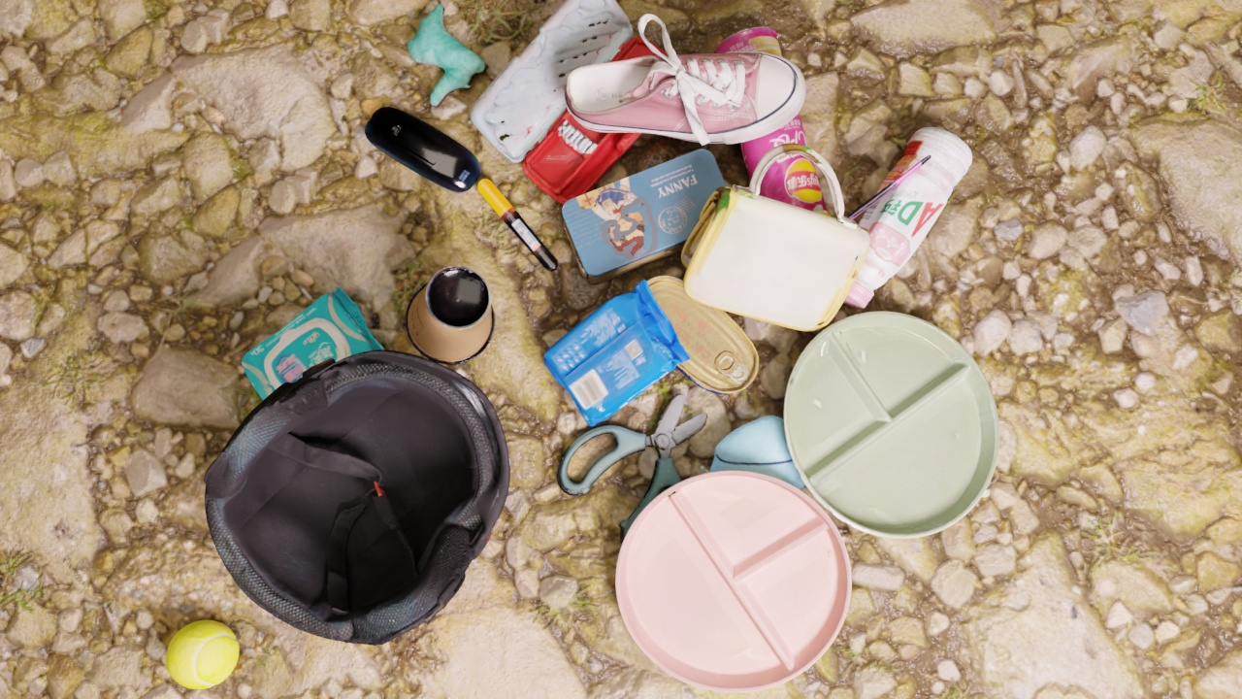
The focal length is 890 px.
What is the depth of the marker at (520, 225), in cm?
95.2
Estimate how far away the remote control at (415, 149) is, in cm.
95.5
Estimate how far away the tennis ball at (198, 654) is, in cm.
87.7
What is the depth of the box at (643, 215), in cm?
92.9
